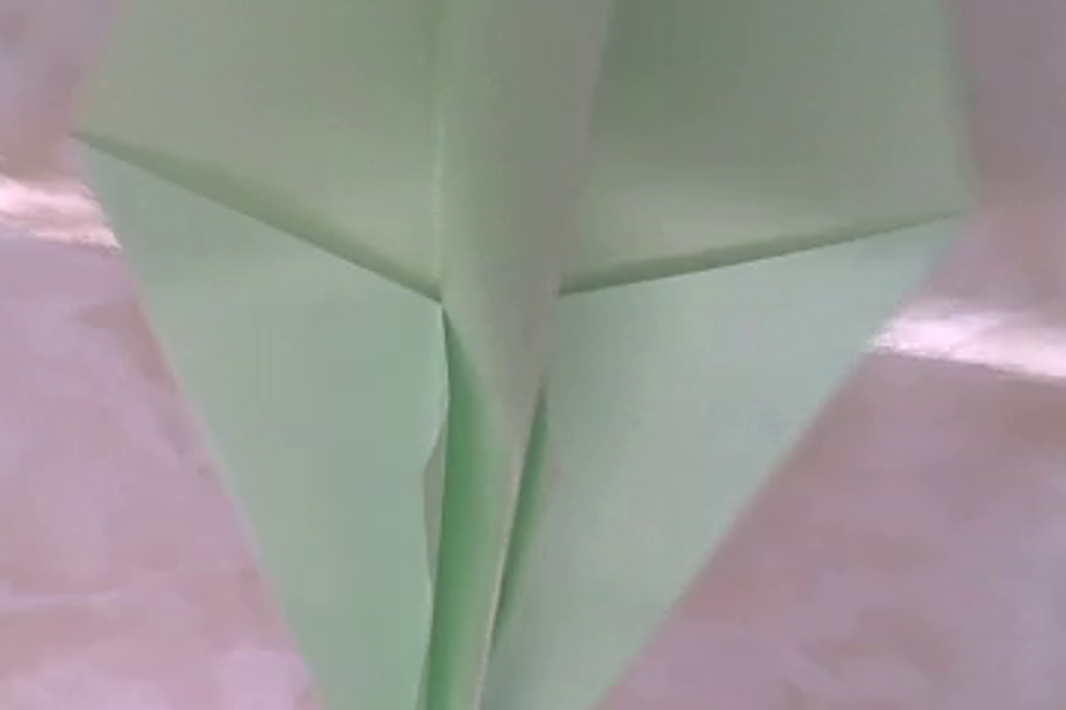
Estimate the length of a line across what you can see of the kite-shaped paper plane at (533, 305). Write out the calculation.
Real size ≈ 10.5 cm
Edges: (141, 305), (900, 305)
Size in pixels = 900 − 141 = 759 px
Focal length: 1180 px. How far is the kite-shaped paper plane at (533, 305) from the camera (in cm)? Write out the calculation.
Distance from the camera = focal length × real size ÷ size in pixels = 1180 × 10.5 ÷ 759 = 16.3 cm
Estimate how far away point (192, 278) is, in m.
0.164
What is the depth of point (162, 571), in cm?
17.6
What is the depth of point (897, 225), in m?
0.156
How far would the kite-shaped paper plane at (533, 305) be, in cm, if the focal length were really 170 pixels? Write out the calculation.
Distance from the camera = focal length × real size ÷ size in pixels = 170 × 10.5 ÷ 759 = 2.4 cm
